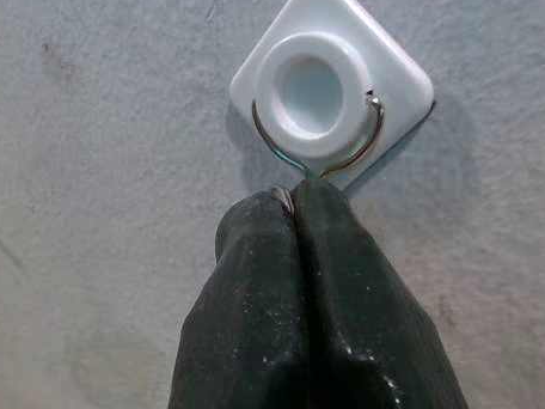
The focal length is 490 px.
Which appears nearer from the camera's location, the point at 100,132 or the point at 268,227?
the point at 268,227

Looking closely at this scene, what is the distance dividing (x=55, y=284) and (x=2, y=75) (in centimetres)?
9.7

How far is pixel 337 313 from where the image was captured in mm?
63

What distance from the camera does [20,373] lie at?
277mm

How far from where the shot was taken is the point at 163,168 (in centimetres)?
16.1

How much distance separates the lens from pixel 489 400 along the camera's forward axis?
0.120 metres

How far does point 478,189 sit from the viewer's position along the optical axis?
10.7cm

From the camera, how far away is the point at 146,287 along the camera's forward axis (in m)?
0.185

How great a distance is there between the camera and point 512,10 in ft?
0.305

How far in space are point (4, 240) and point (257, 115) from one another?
7.19 inches

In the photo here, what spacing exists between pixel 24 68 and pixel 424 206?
0.164 m

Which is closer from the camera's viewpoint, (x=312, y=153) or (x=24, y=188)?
(x=312, y=153)

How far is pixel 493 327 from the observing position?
0.379 feet

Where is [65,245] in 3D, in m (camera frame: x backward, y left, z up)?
(-0.210, 0.092, -0.018)

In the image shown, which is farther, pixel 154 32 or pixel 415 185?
pixel 154 32

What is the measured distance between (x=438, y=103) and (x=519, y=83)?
0.053 feet

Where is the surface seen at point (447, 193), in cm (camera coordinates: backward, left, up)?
(-11.1, -3.9, 0.3)

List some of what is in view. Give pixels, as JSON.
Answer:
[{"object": "thin wire key ring", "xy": [286, 199]}]
